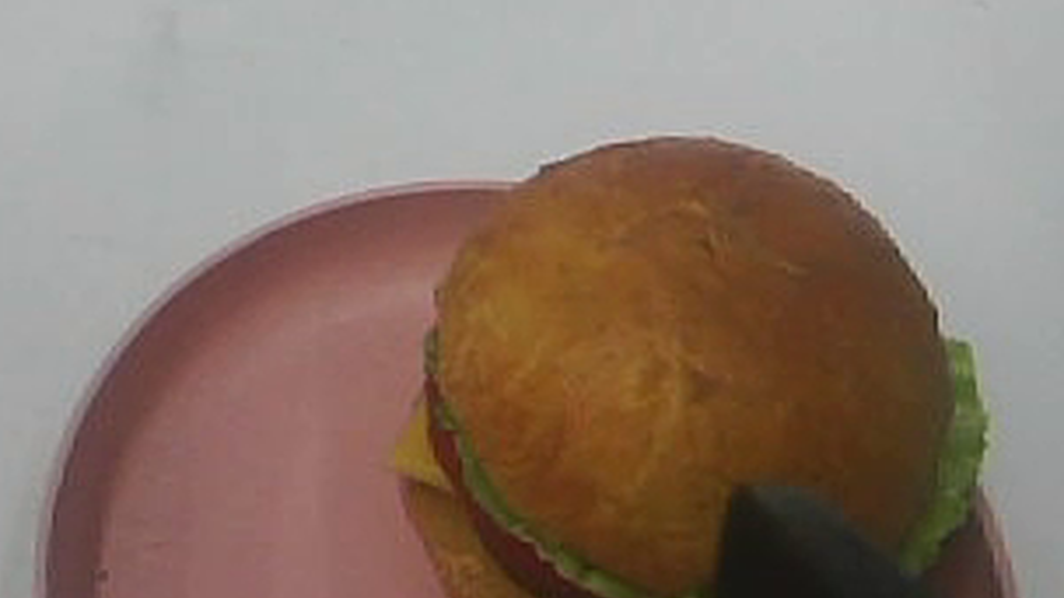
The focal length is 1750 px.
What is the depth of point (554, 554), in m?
0.340
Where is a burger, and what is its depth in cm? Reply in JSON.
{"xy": [694, 421], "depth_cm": 31.7}
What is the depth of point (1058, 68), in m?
0.514
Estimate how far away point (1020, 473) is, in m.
0.415
